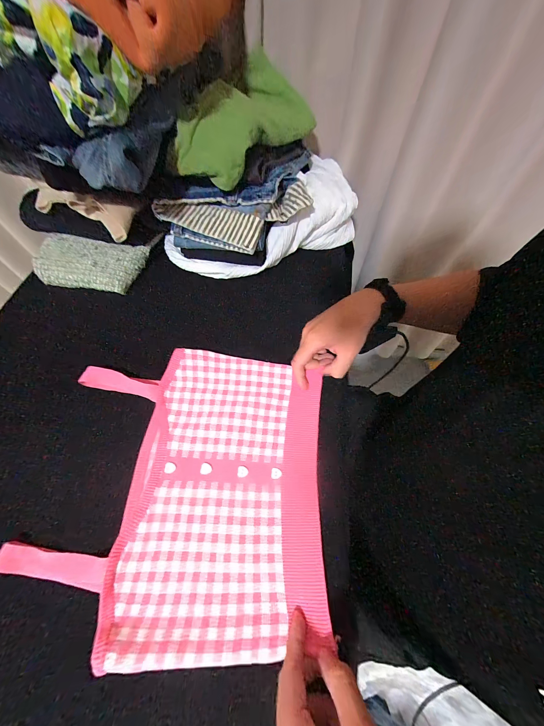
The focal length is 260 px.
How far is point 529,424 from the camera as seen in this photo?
1.046ft

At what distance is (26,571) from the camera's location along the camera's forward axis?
0.864 ft

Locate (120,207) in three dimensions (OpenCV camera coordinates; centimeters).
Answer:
(-24.1, -24.9, 40.9)

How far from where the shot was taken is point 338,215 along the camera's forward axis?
501 mm

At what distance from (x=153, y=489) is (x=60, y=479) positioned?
0.357m

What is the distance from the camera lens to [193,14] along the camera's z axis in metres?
0.319

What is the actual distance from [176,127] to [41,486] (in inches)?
25.91

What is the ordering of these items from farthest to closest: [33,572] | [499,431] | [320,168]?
[320,168], [499,431], [33,572]

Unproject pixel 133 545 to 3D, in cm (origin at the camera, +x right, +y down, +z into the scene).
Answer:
(-15.1, 19.8, 27.8)

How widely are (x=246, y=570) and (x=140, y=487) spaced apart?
15.4 cm

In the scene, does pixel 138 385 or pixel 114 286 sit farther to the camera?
pixel 114 286

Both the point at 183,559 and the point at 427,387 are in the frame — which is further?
the point at 427,387

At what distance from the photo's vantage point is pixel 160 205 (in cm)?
41.2

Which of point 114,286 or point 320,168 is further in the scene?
point 320,168

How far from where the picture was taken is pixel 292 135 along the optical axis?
0.482 metres

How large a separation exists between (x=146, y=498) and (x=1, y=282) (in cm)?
102.2

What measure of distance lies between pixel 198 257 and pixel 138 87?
0.715ft

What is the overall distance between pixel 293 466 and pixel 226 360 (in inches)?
6.90

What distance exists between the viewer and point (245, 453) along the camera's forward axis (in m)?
0.326

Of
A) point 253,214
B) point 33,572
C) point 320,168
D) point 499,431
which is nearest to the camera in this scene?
point 33,572

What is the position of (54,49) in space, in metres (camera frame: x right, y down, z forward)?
(-0.202, -0.290, 0.237)

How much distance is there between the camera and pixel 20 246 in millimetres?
707

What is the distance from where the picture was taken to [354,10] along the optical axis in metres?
0.489
